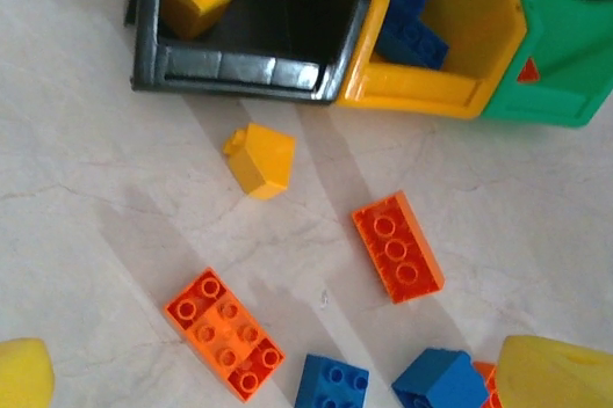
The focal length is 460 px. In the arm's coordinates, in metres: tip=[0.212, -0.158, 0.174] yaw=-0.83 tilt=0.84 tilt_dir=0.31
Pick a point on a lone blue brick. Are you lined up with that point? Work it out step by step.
Lone blue brick: at (331, 390)
Going straight down, the gripper lands at: (140, 341)
Offset right in the image ~ 0.099 m
Offset up in the image ~ -0.027 m
Image right, in the arm's axes = (cos(yaw), sin(yaw)) = (cos(-0.83), sin(-0.83)) = (0.675, -0.738)
Image up, in the arm's axes = (-sin(yaw), cos(yaw)) = (0.738, 0.675)
Move = offset right * image right + offset up * image up = 0.099 * (0.675, -0.738) + (-0.027) * (0.738, 0.675) = (0.047, -0.091) m
Goal = tip + move = (0.212, -0.158) + (0.047, -0.091) = (0.259, -0.249) m
Distance to move = sqrt(0.047**2 + (-0.091)**2) = 0.102 m
Lined up (within 0.02 m)? 0.102 >= 0.02, so no
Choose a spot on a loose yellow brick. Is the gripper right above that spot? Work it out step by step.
Loose yellow brick: at (259, 159)
Going straight down, the gripper lands at: (140, 341)
Offset right in the image ~ 0.051 m
Offset up in the image ~ 0.093 m
Image right, in the arm's axes = (cos(yaw), sin(yaw)) = (cos(-0.83), sin(-0.83)) = (0.675, -0.738)
Image up, in the arm's axes = (-sin(yaw), cos(yaw)) = (0.738, 0.675)
Move = offset right * image right + offset up * image up = 0.051 * (0.675, -0.738) + 0.093 * (0.738, 0.675) = (0.103, 0.025) m
Goal = tip + move = (0.212, -0.158) + (0.103, 0.025) = (0.315, -0.133) m
Distance to move = sqrt(0.103**2 + 0.025**2) = 0.106 m
Lined up (within 0.02 m)? 0.106 >= 0.02, so no
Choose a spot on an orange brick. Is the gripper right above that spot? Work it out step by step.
Orange brick: at (224, 334)
Going straight down, the gripper lands at: (140, 341)
Offset right in the image ~ 0.038 m
Offset up in the image ~ 0.003 m
Image right, in the arm's axes = (cos(yaw), sin(yaw)) = (cos(-0.83), sin(-0.83)) = (0.675, -0.738)
Image up, in the arm's axes = (-sin(yaw), cos(yaw)) = (0.738, 0.675)
Move = offset right * image right + offset up * image up = 0.038 * (0.675, -0.738) + 0.003 * (0.738, 0.675) = (0.028, -0.026) m
Goal = tip + move = (0.212, -0.158) + (0.028, -0.026) = (0.240, -0.184) m
Distance to move = sqrt(0.028**2 + (-0.026)**2) = 0.038 m
Lined up (within 0.02 m)? 0.038 >= 0.02, so no
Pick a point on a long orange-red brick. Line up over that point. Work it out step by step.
Long orange-red brick: at (397, 246)
Going straight down, the gripper lands at: (140, 341)
Offset right in the image ~ 0.148 m
Offset up in the image ~ 0.053 m
Image right, in the arm's axes = (cos(yaw), sin(yaw)) = (cos(-0.83), sin(-0.83)) = (0.675, -0.738)
Image up, in the arm's axes = (-sin(yaw), cos(yaw)) = (0.738, 0.675)
Move = offset right * image right + offset up * image up = 0.148 * (0.675, -0.738) + 0.053 * (0.738, 0.675) = (0.139, -0.073) m
Goal = tip + move = (0.212, -0.158) + (0.139, -0.073) = (0.351, -0.231) m
Distance to move = sqrt(0.139**2 + (-0.073)**2) = 0.157 m
Lined up before moving (within 0.02 m)? 0.157 >= 0.02, so no
